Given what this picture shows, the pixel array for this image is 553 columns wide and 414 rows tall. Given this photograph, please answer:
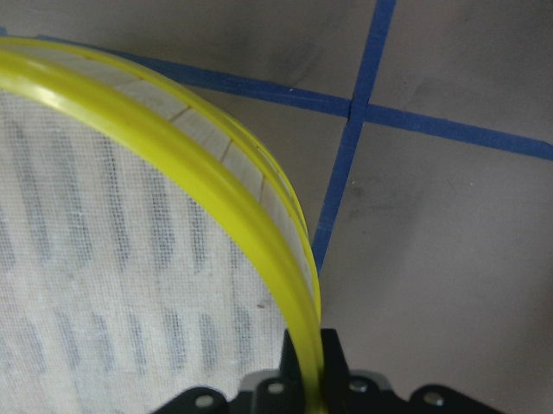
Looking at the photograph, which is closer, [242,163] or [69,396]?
[242,163]

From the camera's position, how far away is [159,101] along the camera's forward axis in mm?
108

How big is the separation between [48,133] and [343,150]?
0.153 m

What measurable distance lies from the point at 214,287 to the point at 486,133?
0.181m

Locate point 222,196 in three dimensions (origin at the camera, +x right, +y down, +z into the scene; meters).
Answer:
(-0.015, -0.002, 0.100)

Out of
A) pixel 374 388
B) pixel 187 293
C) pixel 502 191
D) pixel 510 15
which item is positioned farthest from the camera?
pixel 502 191

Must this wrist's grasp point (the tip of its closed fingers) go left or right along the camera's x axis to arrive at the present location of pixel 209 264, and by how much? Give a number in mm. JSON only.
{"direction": "left", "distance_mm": 38}

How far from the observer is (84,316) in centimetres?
15.8

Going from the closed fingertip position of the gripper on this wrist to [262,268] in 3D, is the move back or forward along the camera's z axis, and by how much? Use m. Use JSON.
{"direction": "back", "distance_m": 0.051}

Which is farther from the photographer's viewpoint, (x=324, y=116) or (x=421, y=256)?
(x=421, y=256)

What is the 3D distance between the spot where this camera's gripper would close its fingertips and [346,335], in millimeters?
129

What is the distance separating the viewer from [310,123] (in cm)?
22.7

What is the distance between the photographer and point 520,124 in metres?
0.232

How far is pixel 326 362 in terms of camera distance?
0.129m

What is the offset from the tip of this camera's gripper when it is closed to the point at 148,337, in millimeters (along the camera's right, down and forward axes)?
(-65, -6, 2)

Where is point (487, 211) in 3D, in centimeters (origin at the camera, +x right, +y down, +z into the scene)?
(13.0, 0.5, 25.1)

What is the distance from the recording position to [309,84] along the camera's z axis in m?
0.219

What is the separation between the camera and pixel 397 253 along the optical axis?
0.849 feet

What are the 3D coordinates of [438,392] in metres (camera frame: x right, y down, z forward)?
(0.041, 0.049, 0.104)

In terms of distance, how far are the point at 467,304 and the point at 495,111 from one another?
13.1 cm

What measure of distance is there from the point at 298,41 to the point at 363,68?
0.038m

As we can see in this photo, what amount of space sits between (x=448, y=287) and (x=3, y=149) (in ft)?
0.848

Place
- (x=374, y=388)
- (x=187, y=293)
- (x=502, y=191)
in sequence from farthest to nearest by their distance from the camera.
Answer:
(x=502, y=191)
(x=187, y=293)
(x=374, y=388)

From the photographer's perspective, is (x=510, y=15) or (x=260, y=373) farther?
(x=510, y=15)

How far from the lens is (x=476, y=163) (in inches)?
9.42

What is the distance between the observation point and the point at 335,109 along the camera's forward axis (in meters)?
0.225

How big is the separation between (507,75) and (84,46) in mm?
230
